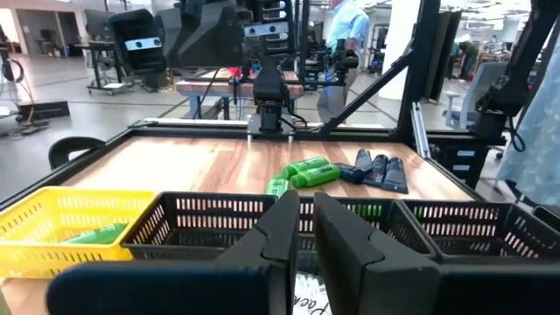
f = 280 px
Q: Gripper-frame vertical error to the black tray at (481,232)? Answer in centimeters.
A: 19.5 down
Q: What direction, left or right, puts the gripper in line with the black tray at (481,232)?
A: right
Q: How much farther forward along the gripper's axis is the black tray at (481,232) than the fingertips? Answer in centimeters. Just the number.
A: 27.0
